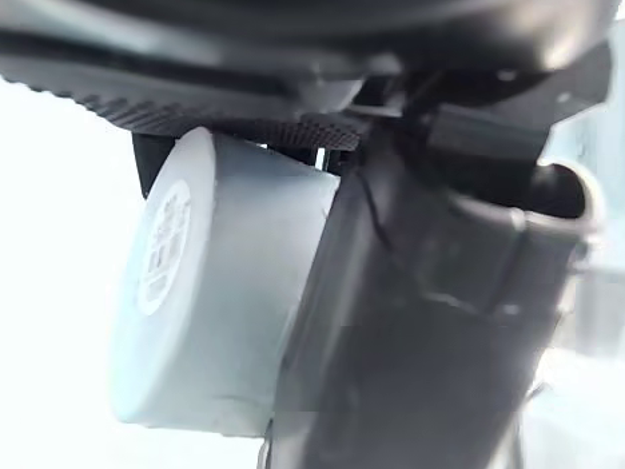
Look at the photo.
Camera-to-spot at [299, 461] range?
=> 63 millimeters
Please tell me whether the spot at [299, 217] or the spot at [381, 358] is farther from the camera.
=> the spot at [299, 217]
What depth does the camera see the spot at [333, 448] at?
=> 61 millimeters
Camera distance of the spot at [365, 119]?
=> 61 millimeters
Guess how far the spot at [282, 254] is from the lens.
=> 80 millimeters
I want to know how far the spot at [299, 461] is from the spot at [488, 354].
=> 33 millimeters
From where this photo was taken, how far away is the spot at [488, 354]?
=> 59 millimeters
